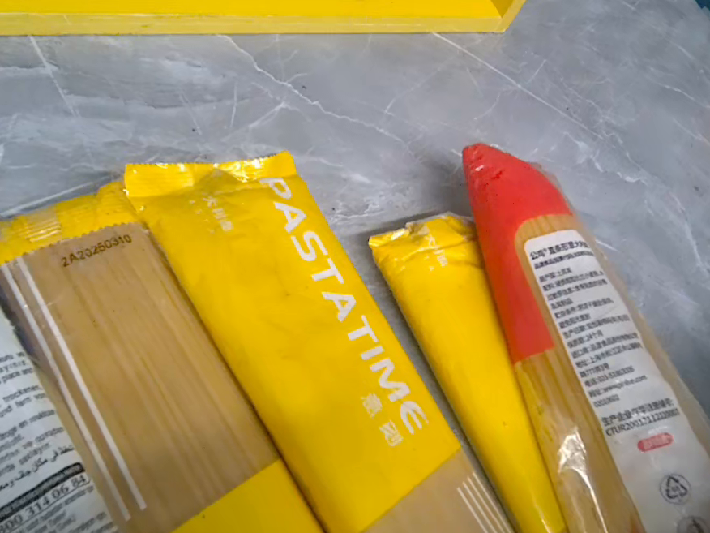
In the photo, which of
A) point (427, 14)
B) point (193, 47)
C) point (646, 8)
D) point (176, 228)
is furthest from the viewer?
point (646, 8)

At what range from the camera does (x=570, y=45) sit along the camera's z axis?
1.505 feet

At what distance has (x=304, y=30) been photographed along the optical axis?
1.133 feet

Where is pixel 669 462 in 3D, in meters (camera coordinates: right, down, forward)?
(0.127, 0.074, 0.215)

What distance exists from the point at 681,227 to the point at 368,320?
0.28 m

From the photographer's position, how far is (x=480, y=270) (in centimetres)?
27.1

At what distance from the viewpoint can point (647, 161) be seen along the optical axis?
422mm

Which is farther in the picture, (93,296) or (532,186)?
(532,186)

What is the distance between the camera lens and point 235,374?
0.21 m

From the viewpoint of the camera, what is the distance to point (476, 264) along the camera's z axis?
10.69 inches

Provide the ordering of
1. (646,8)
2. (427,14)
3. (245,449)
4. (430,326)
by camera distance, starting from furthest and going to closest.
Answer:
(646,8)
(427,14)
(430,326)
(245,449)

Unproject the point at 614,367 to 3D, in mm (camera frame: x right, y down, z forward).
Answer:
(111, 42, 231)

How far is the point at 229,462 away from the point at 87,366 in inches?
2.29

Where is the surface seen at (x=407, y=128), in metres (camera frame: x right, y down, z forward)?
(0.032, -0.079, 0.342)

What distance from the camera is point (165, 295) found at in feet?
0.69

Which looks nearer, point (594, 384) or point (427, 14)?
point (594, 384)

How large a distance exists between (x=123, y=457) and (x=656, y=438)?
0.20 meters

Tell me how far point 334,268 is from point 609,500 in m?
0.15

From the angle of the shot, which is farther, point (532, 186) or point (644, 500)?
point (532, 186)

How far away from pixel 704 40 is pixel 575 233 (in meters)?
0.43

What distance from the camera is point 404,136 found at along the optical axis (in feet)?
1.11

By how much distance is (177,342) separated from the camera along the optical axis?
202mm

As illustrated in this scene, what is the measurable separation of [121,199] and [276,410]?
0.10m
